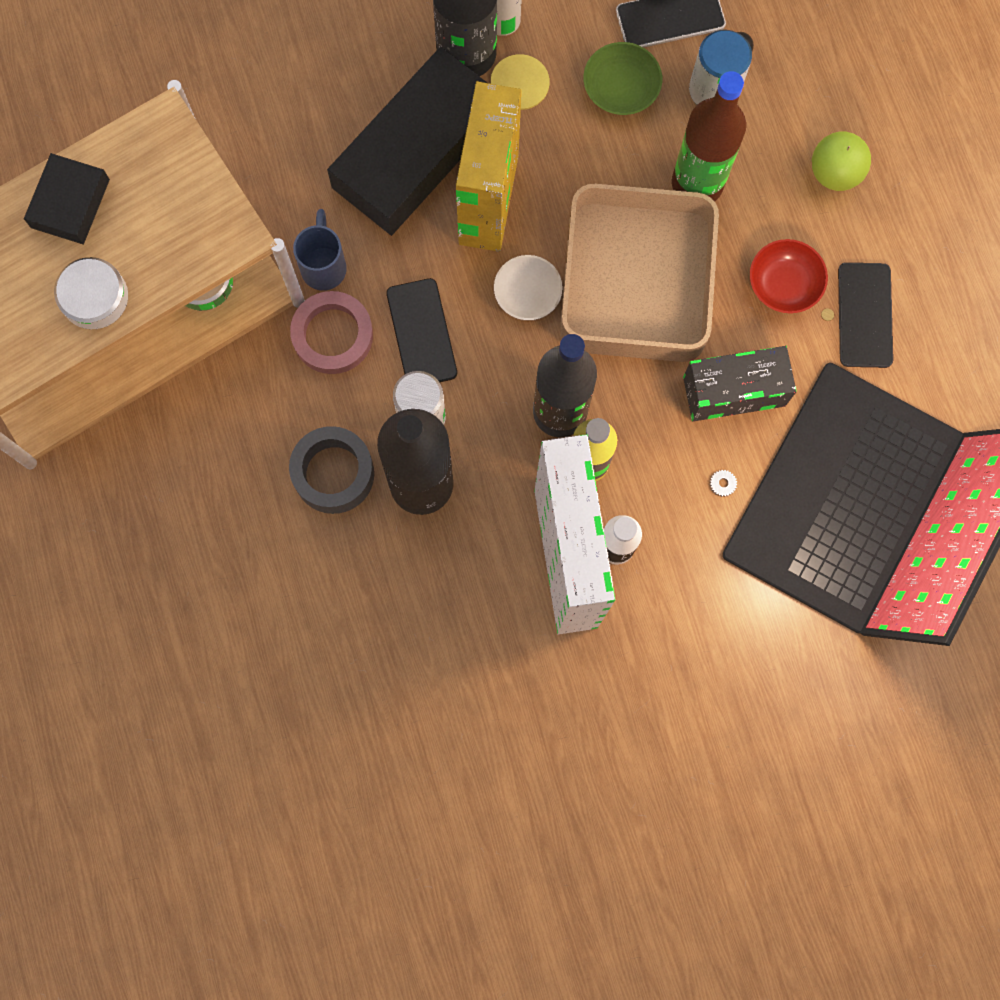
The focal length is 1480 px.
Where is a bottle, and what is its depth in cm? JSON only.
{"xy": [622, 538], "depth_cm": 189.1}
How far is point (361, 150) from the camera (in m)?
2.066
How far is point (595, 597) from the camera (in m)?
1.720
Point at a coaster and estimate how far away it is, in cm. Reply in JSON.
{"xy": [523, 77], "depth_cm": 215.8}
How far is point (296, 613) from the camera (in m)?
2.003
